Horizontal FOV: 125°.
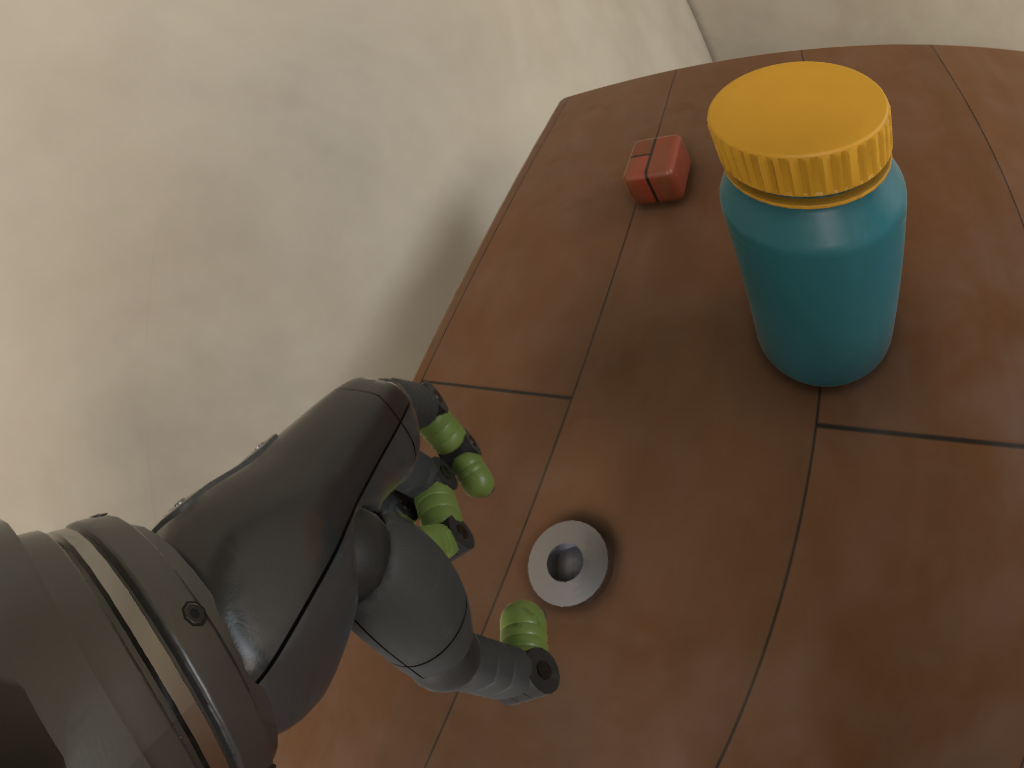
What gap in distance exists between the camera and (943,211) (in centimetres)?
18.1

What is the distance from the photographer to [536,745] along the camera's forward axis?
18.1cm

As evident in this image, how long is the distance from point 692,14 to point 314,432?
8.112 feet

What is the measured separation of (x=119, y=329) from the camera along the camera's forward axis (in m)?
0.337

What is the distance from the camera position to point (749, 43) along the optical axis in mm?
1616

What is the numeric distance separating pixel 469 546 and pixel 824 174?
6.61 inches

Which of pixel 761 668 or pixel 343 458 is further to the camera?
pixel 761 668

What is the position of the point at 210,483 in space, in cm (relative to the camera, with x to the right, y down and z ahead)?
(-6.0, 2.0, 7.8)

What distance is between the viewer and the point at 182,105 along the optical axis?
1.131 ft

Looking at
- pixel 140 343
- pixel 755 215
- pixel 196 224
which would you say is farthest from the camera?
pixel 196 224

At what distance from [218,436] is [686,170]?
506 mm

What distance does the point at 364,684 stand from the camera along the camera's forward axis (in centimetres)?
25.1

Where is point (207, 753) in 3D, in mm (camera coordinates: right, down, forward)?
(-41, 50, 39)

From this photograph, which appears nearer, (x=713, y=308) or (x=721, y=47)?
(x=713, y=308)

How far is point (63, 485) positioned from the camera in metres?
0.294

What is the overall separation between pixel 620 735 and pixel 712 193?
333mm

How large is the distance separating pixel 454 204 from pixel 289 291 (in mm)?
294

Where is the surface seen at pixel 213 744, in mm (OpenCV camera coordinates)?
(-41, 49, 41)

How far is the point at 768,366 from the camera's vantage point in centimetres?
21.5

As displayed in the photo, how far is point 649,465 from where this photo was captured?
22.8 cm

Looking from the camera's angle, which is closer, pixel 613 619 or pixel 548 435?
pixel 613 619

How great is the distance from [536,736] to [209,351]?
45.0 centimetres

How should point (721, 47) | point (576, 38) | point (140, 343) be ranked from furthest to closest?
point (721, 47), point (576, 38), point (140, 343)
